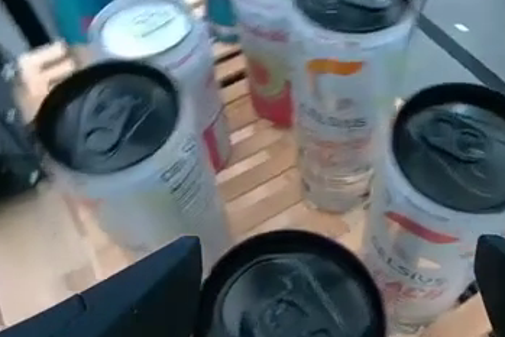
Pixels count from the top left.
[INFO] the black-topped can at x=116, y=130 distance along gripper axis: 0.064 m
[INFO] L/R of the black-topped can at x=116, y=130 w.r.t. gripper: left
